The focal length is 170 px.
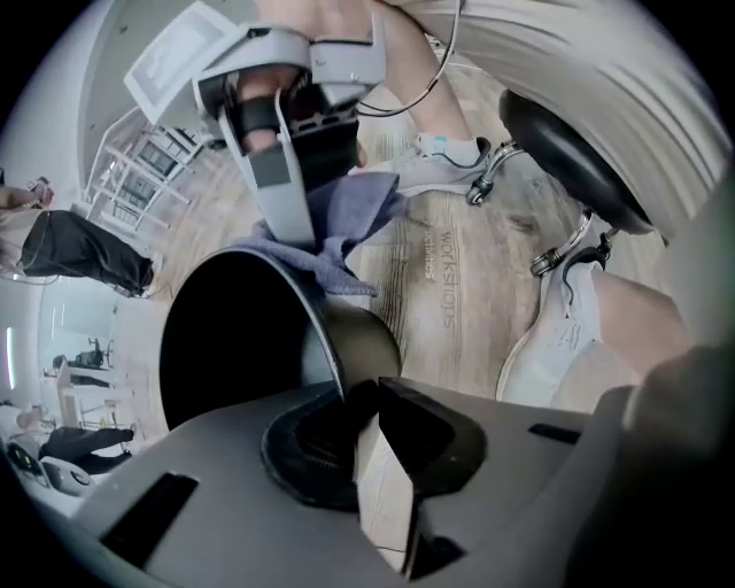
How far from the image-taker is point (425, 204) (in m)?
0.351

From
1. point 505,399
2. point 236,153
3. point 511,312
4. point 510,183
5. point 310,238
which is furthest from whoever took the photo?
point 510,183

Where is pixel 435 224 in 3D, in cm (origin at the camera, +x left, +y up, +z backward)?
(-13.8, 14.2, -33.4)

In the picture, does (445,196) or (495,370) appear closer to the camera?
(495,370)

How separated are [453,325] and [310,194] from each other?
0.282m

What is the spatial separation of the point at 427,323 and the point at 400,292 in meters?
0.075

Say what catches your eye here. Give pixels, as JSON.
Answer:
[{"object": "bin", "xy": [241, 346]}]

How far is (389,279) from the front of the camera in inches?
13.01

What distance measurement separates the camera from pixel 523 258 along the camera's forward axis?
0.272m

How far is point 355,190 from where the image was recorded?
0.416ft

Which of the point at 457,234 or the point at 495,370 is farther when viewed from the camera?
the point at 457,234

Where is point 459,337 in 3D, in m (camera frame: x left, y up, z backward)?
(-0.155, -0.076, -0.273)

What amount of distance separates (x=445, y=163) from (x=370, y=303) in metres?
0.310

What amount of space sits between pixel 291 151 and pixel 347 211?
6.1cm

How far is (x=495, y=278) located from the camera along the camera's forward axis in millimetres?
279

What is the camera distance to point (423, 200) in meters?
0.355

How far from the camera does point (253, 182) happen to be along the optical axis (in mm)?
78

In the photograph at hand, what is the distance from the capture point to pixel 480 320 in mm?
270
